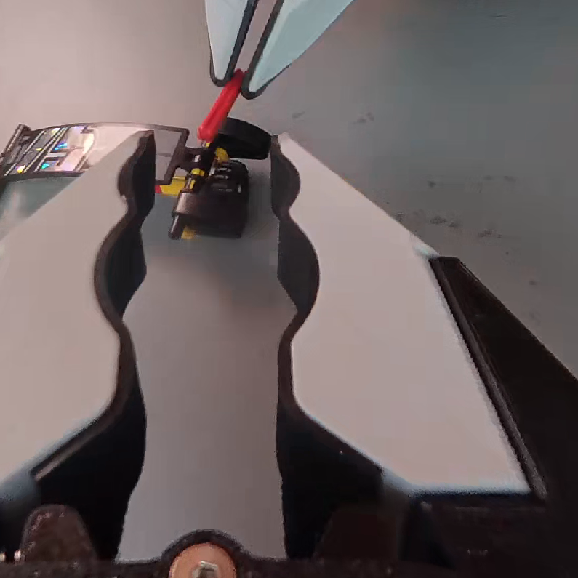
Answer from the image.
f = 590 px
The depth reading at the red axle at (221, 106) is 15.4cm.
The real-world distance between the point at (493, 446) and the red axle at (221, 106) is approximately 11.3cm.
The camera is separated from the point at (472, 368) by 8.2cm.
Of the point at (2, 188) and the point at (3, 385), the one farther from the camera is the point at (2, 188).
